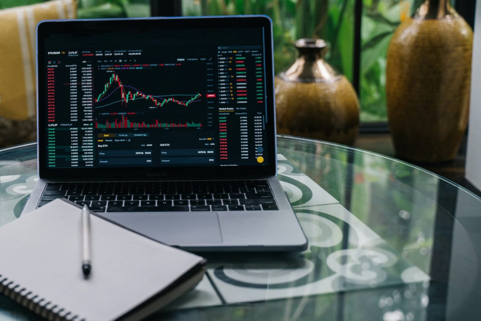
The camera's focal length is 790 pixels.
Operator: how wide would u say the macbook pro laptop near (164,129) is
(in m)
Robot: About 0.303 m
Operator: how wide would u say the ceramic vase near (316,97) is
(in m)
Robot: About 0.240 m
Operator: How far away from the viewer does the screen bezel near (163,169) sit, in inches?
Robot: About 39.1 in
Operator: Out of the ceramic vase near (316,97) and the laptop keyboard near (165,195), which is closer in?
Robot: The laptop keyboard
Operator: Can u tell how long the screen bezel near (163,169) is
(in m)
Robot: About 0.297 m
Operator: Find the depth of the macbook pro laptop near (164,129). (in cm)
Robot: About 99.9 cm
